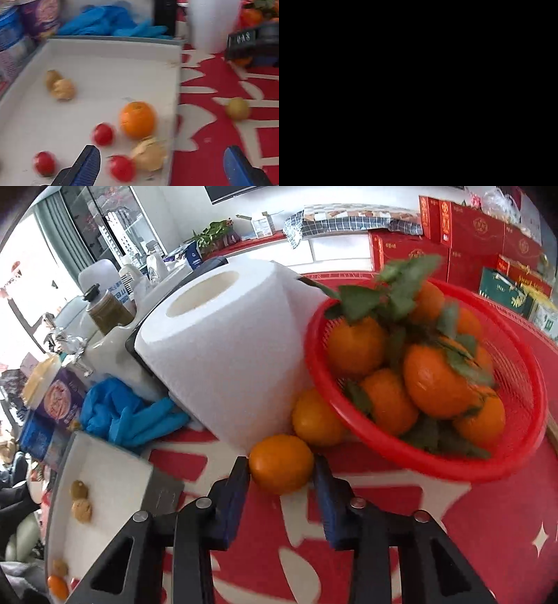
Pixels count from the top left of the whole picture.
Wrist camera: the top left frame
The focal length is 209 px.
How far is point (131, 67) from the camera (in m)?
0.274
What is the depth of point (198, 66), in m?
0.282
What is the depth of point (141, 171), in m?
0.174
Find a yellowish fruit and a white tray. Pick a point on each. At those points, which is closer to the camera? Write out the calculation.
Yellowish fruit: at (238, 107), depth ≈ 20.7 cm
White tray: at (112, 66), depth ≈ 27.5 cm
Comparison: 20.7 < 27.5
Closer: yellowish fruit
